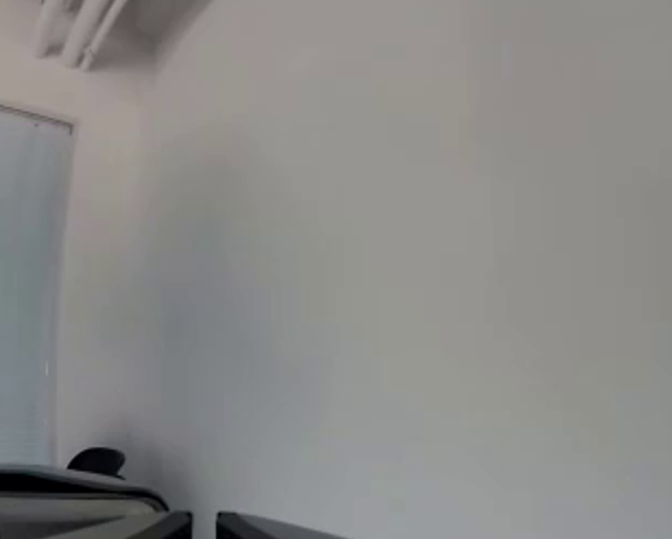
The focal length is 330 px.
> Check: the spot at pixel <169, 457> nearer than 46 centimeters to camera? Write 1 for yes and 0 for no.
0
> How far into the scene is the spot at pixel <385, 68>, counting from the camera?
Roughly 67.7 centimeters.
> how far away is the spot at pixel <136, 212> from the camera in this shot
Roughly 125.5 centimeters.
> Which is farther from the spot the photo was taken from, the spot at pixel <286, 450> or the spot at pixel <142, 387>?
The spot at pixel <142, 387>.
